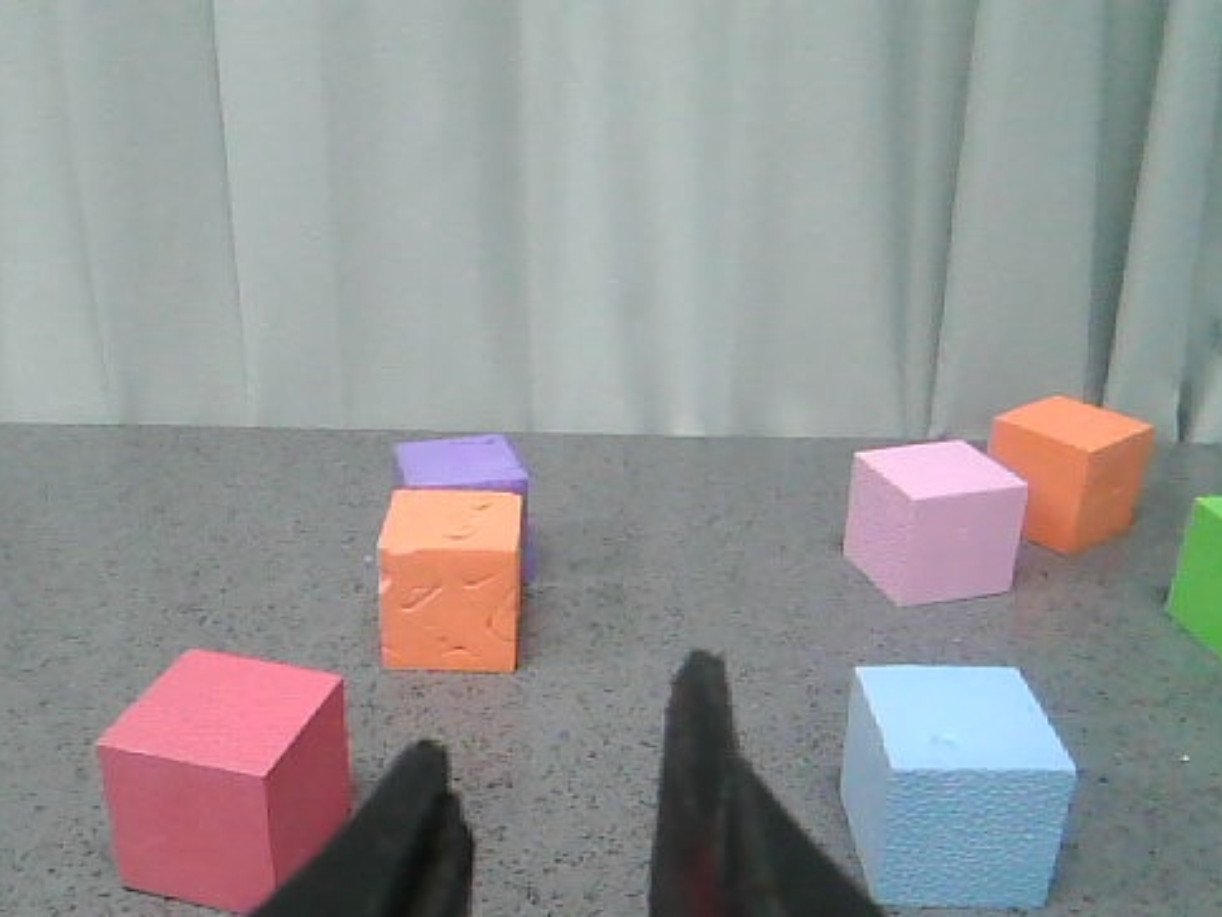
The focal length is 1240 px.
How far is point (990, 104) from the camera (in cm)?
70.6
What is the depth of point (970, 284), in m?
0.756
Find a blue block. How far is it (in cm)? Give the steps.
Position in the image: (955, 764)
Edge pixels: (958, 668), (958, 905)
Size in the image = 905 - 668 = 237 px
Actual size ≈ 8.2 cm
Distance = focal length × actual size / size in the image = 1240 × 8.2 / 237 = 42.9 cm
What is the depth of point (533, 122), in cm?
73.8
